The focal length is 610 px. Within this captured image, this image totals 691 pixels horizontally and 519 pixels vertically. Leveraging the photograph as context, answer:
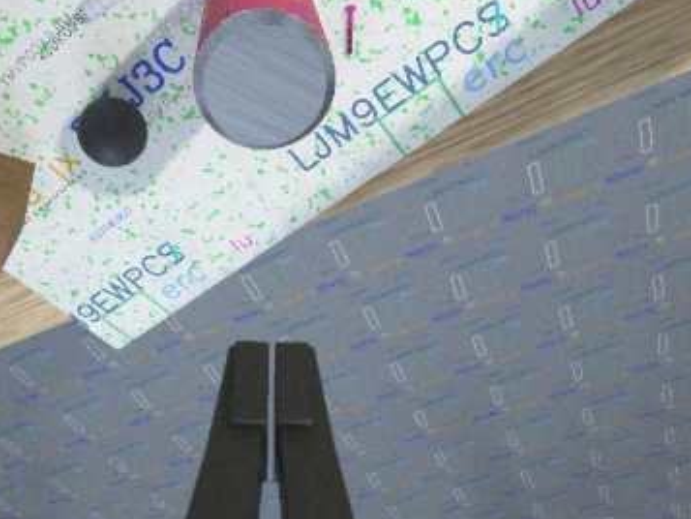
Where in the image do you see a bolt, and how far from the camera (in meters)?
(349, 37), 0.345 meters

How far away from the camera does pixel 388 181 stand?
0.409m

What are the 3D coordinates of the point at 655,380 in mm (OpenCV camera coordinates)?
(945, 377, 2006)

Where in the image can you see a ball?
(111,132)

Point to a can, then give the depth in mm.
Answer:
(262,51), 212 mm

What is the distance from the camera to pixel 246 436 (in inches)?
3.30

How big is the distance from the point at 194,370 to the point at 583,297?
1.102m

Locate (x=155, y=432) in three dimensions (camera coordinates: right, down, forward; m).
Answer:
(-0.606, 0.553, 1.870)

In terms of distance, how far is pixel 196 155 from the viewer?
0.377 meters

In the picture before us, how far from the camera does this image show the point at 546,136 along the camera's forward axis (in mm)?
1423

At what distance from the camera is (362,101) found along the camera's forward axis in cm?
37.3

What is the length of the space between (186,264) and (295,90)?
0.234 meters

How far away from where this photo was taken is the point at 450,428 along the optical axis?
2036 millimetres

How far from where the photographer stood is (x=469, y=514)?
7.796 feet

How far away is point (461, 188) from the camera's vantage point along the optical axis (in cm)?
147.5
